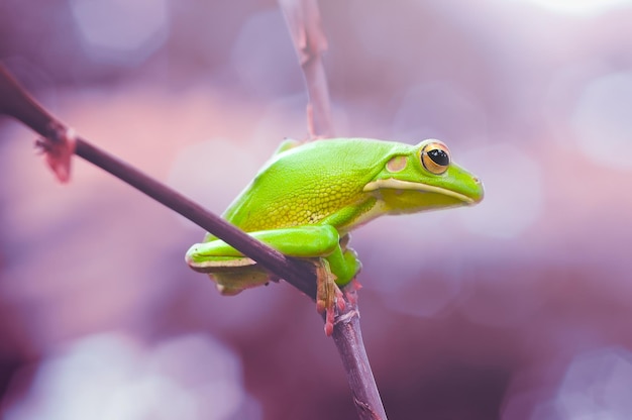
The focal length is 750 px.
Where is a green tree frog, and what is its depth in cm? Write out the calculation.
Location: (331, 207)
Edge pixels: (188, 264), (450, 159)
Apparent size = √((450 − 188)² + (264 − 159)²) = 282 px
Actual size ≈ 6.8 cm
Distance = focal length × actual size / apparent size = 750 × 6.8 / 282 = 18.1 cm
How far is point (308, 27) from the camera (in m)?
0.205
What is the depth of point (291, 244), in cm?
16.6
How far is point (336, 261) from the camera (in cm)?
17.3
